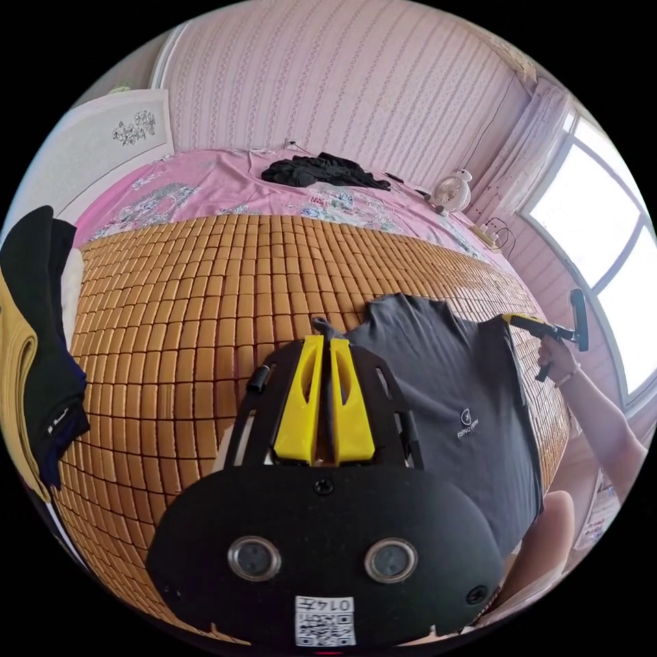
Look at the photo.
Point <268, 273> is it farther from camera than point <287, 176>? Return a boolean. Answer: false
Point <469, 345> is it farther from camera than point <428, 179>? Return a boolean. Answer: false
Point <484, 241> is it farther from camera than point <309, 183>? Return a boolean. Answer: true
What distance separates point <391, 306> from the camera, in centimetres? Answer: Point <391, 306> sits 34.3 centimeters from the camera.
